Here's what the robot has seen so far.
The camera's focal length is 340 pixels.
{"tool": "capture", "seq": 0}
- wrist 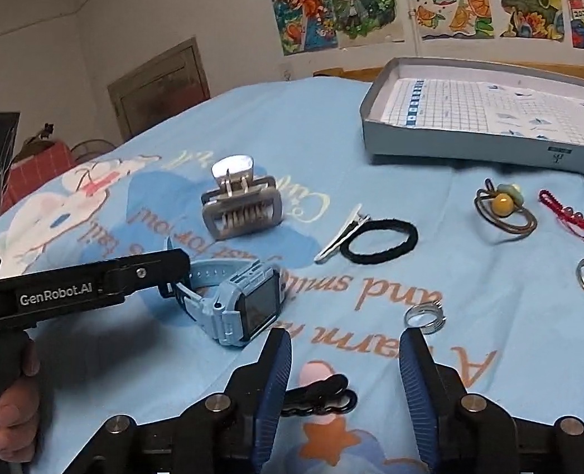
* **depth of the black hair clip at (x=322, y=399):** 0.125 meters
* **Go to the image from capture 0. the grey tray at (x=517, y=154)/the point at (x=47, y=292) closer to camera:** The point at (x=47, y=292)
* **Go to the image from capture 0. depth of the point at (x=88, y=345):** 0.181 meters
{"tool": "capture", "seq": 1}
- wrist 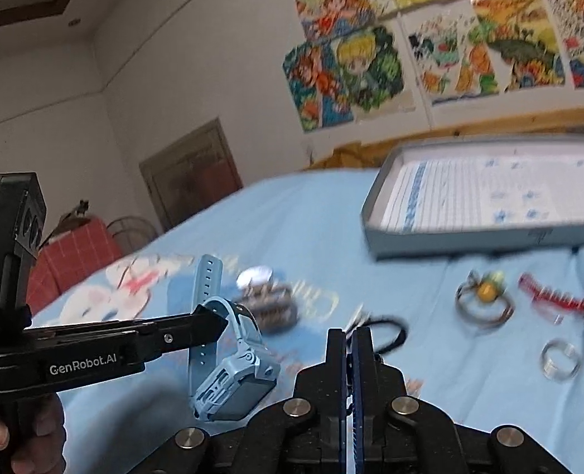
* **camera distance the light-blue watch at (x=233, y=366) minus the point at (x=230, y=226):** -0.361 meters
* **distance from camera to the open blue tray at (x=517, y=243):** 0.275 meters
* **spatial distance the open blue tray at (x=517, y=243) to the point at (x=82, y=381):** 0.347 meters
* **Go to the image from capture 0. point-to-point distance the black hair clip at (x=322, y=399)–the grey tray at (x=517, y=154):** 0.260 meters
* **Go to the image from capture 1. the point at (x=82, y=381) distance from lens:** 0.115 meters
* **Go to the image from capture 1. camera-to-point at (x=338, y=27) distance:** 1.160 meters
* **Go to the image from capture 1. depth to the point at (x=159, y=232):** 2.453 meters
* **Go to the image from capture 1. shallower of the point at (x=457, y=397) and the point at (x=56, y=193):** The point at (x=457, y=397)
